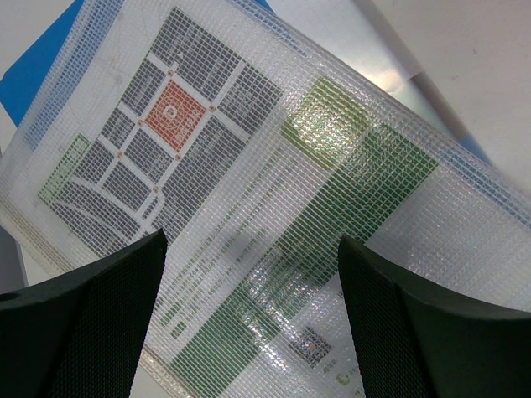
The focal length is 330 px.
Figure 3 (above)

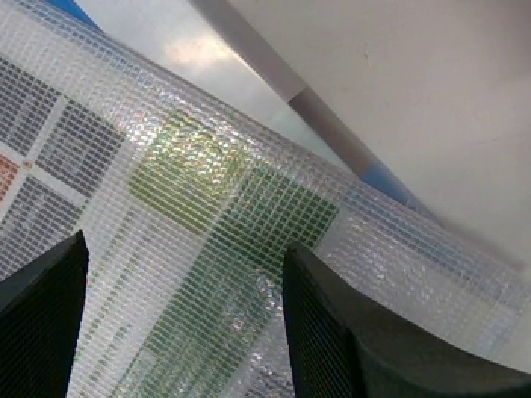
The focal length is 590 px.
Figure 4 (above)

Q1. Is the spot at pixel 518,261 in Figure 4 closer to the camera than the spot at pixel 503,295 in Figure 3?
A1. no

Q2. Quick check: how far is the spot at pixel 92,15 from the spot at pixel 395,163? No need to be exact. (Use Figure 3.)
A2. roughly 218 mm

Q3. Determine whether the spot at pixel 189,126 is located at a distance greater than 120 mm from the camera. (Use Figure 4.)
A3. yes

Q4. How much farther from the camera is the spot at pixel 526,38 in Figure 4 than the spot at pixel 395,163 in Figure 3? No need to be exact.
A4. 85 mm

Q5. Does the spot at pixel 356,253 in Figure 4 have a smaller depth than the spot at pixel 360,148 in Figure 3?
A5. no

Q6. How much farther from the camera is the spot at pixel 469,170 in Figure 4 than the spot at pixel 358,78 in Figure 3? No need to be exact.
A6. 84 mm

